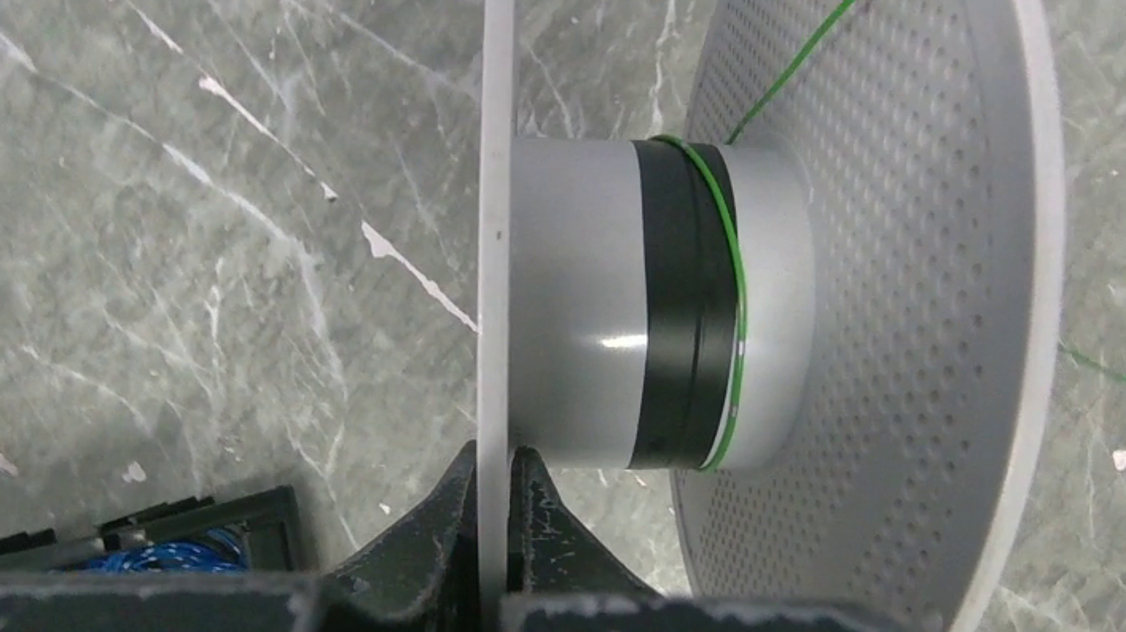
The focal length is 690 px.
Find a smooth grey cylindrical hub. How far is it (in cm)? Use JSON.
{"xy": [633, 360], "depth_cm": 14.1}
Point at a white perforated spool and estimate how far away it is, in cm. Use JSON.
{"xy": [871, 519], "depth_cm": 11.9}
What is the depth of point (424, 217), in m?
0.351
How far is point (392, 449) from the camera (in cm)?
35.5
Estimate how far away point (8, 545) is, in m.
0.325
